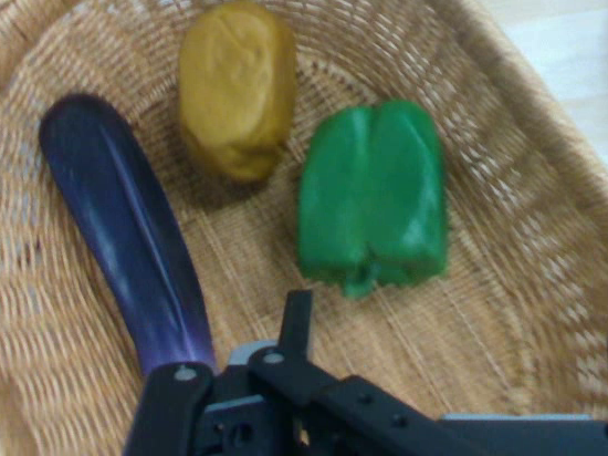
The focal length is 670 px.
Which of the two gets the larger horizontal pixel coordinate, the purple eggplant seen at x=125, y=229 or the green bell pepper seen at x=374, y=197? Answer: The green bell pepper
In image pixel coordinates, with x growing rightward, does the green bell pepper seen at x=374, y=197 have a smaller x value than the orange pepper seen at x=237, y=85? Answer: No
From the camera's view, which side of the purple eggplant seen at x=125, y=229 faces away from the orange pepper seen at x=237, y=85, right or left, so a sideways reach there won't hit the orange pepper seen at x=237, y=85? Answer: Left
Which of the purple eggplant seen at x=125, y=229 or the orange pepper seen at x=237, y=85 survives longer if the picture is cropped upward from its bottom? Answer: The orange pepper
